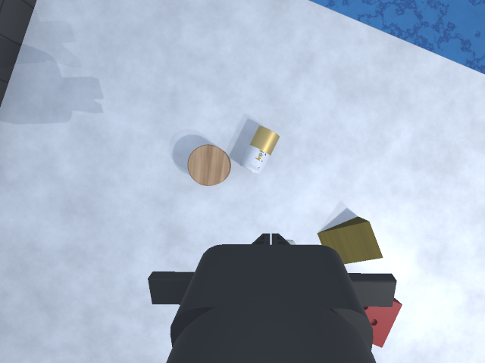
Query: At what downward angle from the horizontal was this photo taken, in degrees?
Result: 87
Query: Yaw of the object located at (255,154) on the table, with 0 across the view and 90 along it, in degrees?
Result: 63
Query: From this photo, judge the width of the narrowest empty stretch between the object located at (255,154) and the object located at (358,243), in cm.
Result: 12
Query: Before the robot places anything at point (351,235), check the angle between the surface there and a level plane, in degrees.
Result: 29
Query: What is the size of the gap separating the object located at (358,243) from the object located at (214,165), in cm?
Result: 16
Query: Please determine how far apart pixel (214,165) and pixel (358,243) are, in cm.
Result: 23
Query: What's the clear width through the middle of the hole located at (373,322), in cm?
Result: 1
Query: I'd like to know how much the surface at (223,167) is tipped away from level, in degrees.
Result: 0
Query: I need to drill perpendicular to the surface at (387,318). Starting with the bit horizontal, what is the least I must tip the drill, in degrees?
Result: 90
